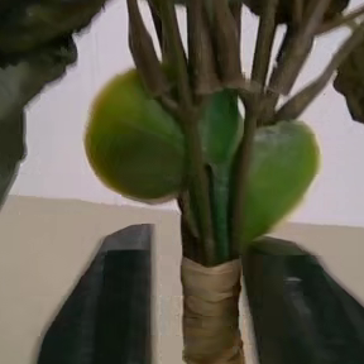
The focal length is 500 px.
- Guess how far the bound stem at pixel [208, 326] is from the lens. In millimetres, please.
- Depth: 102 mm.
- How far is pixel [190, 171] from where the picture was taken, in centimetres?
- Close to 9.4 cm.
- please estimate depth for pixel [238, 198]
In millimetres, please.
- Around 96 mm.
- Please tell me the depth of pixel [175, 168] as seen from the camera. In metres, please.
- Roughly 0.093 m.
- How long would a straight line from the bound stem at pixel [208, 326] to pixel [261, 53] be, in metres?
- roughly 0.055 m
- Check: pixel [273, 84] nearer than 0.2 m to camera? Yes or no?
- yes
